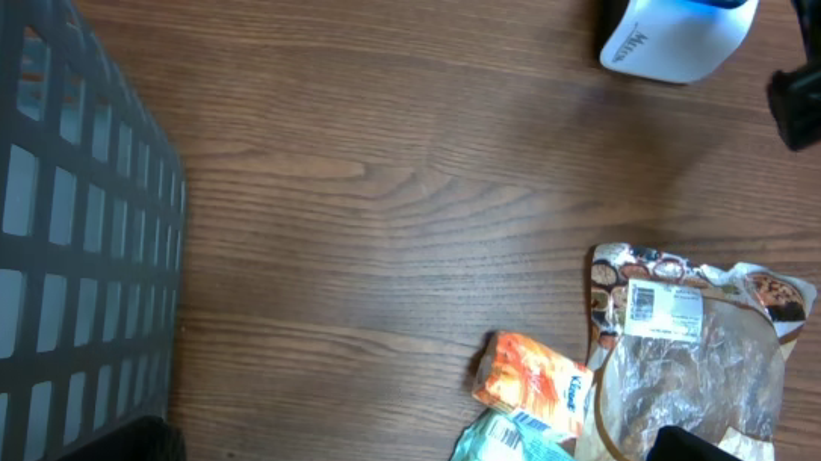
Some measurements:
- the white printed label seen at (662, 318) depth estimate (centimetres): 34.1
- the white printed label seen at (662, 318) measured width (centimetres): 4.9
